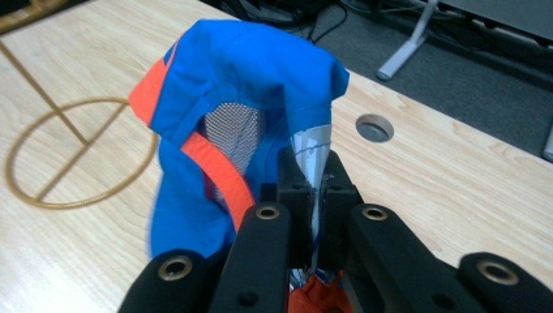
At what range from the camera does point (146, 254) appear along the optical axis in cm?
26.3

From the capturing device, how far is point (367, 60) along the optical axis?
4.761 feet

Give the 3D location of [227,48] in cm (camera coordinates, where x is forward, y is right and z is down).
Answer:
(9.4, -1.6, -3.6)

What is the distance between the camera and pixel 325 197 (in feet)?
0.27

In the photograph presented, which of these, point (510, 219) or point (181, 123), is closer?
point (181, 123)

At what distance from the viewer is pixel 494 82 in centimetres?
140.7

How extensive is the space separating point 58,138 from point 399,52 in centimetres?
151.7

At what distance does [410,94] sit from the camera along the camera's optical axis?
132.1 cm

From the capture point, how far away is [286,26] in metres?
1.58

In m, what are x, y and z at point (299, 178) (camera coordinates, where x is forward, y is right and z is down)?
(0.087, 0.007, 0.007)

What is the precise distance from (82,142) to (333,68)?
337 mm

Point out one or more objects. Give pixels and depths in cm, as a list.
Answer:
- cap [248, 84]: 9.4 cm

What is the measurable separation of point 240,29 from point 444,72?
1.64 m

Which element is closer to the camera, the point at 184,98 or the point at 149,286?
the point at 149,286

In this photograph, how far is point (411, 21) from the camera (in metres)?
1.70

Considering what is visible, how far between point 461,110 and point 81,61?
141.9 centimetres

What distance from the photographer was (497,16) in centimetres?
125.8

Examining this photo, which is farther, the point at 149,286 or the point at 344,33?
the point at 344,33
